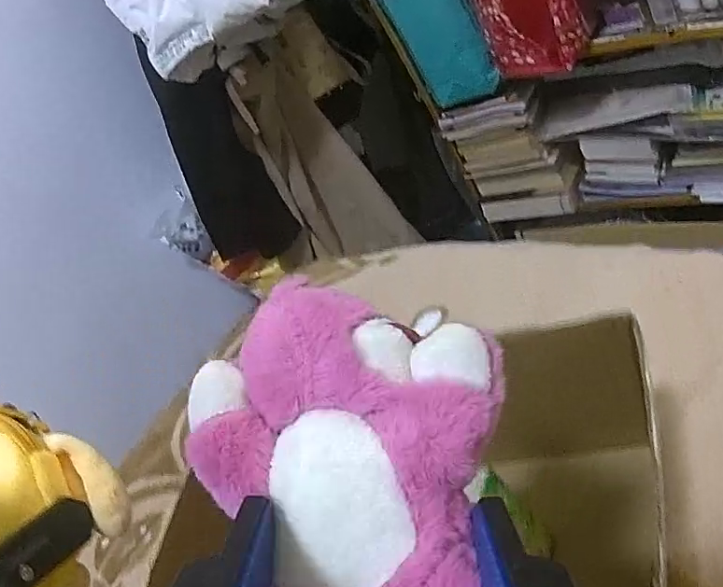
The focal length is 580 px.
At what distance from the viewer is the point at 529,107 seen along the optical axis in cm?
102.2

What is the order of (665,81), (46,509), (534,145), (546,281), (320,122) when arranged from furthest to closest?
(320,122) → (534,145) → (665,81) → (546,281) → (46,509)

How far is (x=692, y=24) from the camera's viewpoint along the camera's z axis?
765 mm

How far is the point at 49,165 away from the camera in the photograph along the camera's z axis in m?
1.156

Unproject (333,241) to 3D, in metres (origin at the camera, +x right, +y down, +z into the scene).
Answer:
(-0.065, -0.121, 1.323)

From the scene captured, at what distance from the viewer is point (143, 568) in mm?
421

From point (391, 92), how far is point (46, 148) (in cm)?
78.7

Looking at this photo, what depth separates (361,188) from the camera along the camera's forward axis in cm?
122.9

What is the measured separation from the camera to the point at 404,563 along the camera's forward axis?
0.102 meters

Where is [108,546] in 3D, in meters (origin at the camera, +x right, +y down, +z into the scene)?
(-0.253, 0.243, 0.491)

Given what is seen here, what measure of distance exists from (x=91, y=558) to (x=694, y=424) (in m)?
0.543

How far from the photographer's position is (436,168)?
127.4 cm

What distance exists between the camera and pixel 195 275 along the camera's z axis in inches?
55.43

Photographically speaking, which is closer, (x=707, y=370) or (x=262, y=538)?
(x=262, y=538)

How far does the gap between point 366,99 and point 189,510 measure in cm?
108.3

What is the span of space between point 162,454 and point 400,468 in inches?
20.76

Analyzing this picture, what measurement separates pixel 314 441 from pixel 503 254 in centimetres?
45.3

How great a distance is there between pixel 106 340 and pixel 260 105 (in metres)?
0.641

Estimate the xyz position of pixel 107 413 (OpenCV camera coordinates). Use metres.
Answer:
(-0.613, 0.276, 1.272)

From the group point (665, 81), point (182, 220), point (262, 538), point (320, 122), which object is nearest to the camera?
point (262, 538)

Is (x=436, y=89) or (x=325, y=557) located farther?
(x=436, y=89)

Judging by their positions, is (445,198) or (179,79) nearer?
(179,79)

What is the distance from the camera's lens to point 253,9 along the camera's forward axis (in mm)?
807
